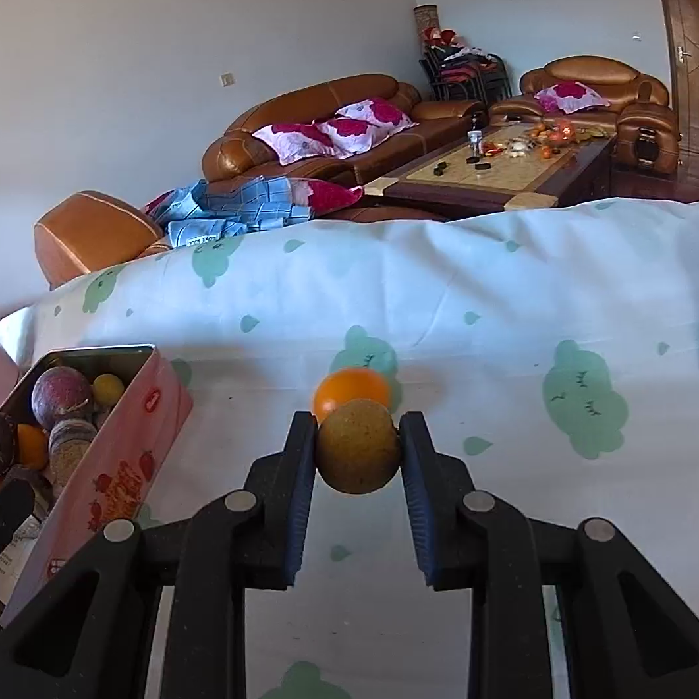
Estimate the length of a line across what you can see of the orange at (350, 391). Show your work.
Physical size ≈ 3.8 cm
Opposite edges: (313, 398), (388, 384)
Size in pixels = √((388 - 313)² + (398 - 384)²) = 76 px
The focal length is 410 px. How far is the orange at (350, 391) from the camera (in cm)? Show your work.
Depth = focal length × physical size / size in pixels = 410 × 3.8 / 76 = 20.5 cm
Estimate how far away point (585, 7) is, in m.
2.412
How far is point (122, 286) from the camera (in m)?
0.309
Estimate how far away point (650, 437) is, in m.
0.151
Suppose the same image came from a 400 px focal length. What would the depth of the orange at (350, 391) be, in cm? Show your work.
Depth = focal length × physical size / size in pixels = 400 × 3.8 / 76 = 20.0 cm
